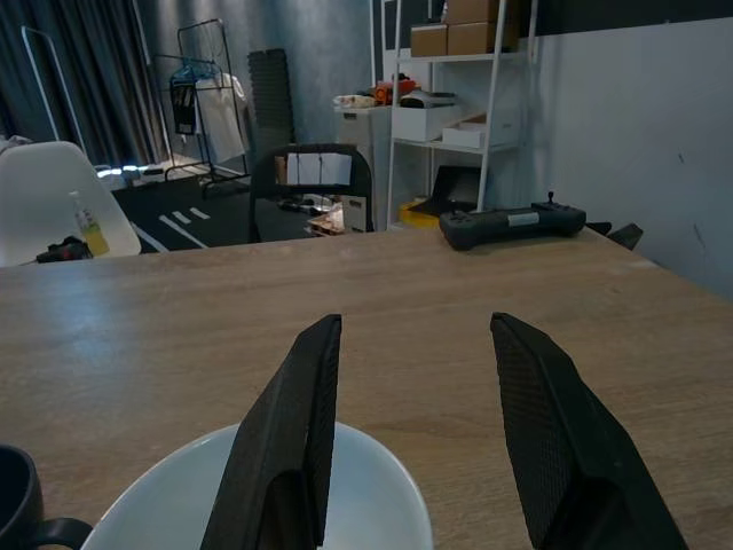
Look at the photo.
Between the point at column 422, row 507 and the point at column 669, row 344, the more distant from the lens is the point at column 669, row 344.
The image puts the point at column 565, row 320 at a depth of 17.8 inches.
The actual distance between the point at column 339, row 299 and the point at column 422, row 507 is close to 12.9 inches.
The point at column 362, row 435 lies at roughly 9.9 inches from the camera.
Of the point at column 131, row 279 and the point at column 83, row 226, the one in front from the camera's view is the point at column 131, row 279.
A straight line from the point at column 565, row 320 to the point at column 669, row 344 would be 3.4 inches long.
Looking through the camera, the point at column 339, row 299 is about 20.5 inches away.
